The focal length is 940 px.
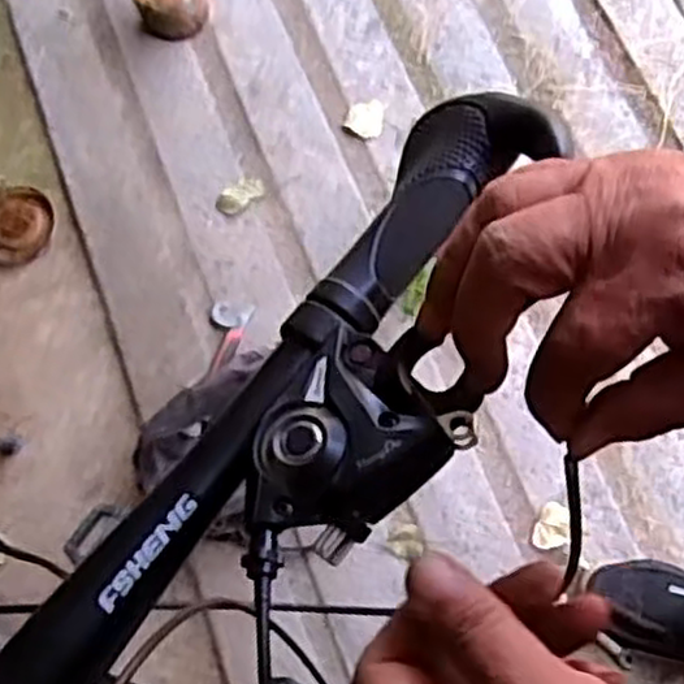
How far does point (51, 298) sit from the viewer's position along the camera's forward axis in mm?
1443

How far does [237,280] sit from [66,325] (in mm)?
246

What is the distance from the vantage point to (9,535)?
1.29 m

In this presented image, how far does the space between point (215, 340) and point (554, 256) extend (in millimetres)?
1106

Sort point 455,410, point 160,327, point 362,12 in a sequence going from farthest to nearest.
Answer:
1. point 362,12
2. point 160,327
3. point 455,410

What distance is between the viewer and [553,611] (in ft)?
1.02

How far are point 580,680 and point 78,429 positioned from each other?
3.770 ft

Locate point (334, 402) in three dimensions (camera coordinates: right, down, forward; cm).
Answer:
(-0.2, 2.1, 32.7)

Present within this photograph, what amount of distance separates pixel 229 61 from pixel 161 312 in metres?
0.43

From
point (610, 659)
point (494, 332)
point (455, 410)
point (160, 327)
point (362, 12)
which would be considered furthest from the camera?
point (362, 12)

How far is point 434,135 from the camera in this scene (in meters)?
0.40

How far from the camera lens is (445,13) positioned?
58.02 inches

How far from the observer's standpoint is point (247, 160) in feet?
4.94

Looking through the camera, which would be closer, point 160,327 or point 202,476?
point 202,476

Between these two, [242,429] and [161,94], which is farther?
[161,94]

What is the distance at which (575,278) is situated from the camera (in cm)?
28.3

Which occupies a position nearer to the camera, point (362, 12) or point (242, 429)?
point (242, 429)

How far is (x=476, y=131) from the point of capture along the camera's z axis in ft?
1.25

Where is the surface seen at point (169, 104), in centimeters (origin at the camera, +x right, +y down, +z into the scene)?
(-26.1, -36.5, 153.4)

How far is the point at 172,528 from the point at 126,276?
1.15 m

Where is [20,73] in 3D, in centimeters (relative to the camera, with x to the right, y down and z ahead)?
(-49.5, -41.5, 157.6)

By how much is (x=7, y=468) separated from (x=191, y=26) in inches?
29.26

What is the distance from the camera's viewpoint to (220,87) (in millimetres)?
1520
